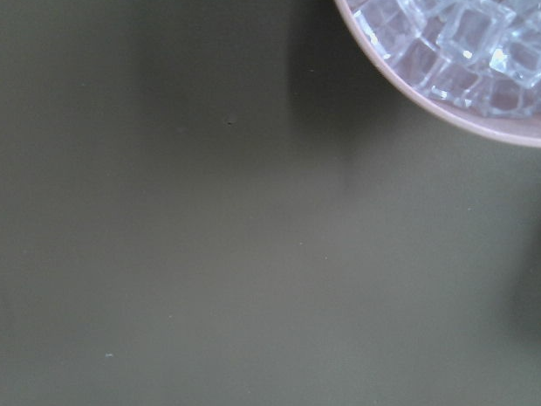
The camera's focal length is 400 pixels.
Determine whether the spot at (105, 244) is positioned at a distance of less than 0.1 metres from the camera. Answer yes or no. No
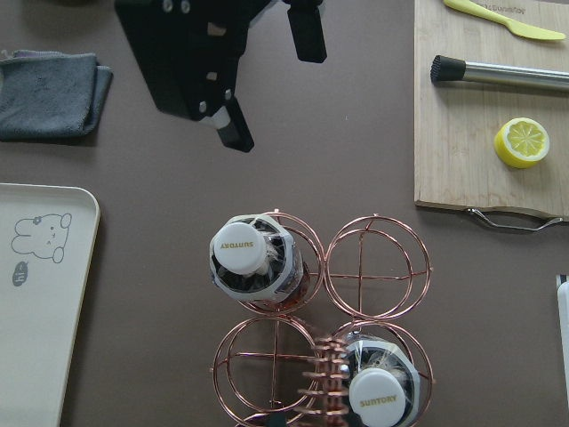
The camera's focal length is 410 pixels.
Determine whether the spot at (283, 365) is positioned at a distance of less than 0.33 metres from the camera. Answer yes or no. No
